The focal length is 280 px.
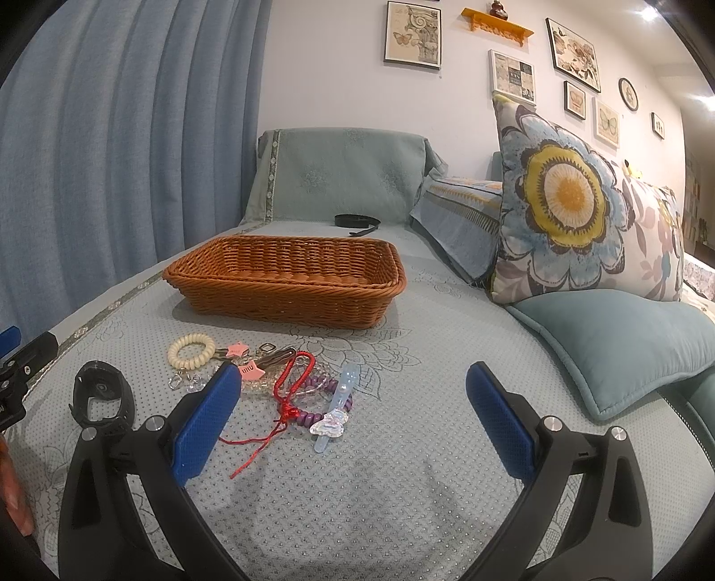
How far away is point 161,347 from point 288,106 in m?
1.380

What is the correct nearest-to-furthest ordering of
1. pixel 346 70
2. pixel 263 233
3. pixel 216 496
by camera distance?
1. pixel 216 496
2. pixel 263 233
3. pixel 346 70

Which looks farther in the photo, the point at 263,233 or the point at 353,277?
the point at 263,233

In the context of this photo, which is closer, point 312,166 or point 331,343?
point 331,343

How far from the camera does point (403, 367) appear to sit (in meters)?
0.255

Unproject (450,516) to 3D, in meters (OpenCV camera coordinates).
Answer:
(0.056, 0.135, 0.115)

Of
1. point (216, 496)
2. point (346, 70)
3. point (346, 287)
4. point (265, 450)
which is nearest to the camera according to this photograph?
point (216, 496)

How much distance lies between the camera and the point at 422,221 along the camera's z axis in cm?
100.8

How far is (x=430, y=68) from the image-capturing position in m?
1.060

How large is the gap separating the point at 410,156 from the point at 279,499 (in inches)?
50.21

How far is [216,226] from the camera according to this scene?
0.992 meters

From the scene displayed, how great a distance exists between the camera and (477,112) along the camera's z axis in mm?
1141

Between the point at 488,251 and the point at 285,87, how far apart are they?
4.363 ft

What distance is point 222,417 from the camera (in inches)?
3.25

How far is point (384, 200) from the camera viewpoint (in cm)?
114.5

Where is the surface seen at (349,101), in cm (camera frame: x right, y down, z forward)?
(-3.6, -95.7, 115.7)

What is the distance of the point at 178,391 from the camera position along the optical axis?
0.191 metres

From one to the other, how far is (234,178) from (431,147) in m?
0.940

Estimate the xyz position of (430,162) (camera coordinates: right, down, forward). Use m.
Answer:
(0.348, -0.602, 1.167)

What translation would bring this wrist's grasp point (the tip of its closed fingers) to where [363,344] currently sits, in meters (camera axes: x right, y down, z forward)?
(0.006, 0.020, 0.154)

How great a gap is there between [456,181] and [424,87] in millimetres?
721

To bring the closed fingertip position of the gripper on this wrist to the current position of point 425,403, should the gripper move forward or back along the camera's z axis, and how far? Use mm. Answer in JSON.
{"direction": "forward", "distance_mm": 81}

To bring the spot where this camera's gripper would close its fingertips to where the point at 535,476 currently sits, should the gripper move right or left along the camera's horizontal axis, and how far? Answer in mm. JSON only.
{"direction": "right", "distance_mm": 41}

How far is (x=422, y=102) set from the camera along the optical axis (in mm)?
1145

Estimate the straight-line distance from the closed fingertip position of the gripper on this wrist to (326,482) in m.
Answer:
0.084

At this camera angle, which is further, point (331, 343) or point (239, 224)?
point (239, 224)

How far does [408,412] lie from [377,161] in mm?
1141
